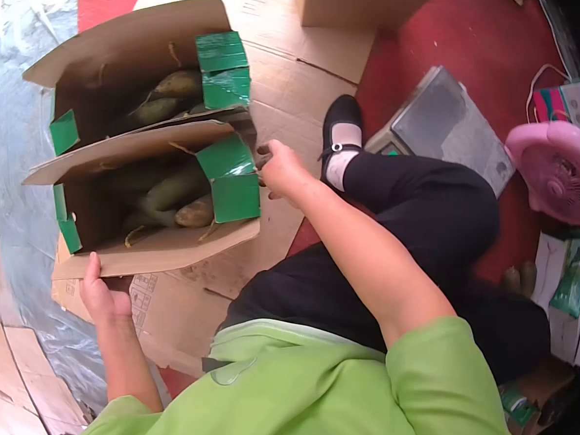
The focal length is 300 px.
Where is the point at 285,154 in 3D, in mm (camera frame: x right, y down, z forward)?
(-5, -85, 400)

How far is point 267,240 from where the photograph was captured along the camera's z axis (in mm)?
719

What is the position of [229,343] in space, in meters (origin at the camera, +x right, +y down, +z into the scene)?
(-0.079, 0.172, 0.378)

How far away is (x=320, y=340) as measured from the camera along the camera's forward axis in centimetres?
33.0

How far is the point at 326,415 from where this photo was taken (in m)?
0.20

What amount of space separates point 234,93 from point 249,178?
12.9 cm

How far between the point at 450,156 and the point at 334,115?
0.28 metres

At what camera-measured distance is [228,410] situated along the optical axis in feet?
0.62

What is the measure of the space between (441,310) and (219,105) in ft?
1.26

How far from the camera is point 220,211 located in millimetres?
413

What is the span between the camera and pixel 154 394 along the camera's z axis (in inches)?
13.16

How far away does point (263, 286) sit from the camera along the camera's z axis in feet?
1.32

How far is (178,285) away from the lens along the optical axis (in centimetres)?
72.4

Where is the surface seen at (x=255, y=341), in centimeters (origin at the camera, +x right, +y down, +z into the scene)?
(-3.8, 15.1, 34.3)

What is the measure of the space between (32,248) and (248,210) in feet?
2.59

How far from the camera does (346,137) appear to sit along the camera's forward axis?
24.94 inches
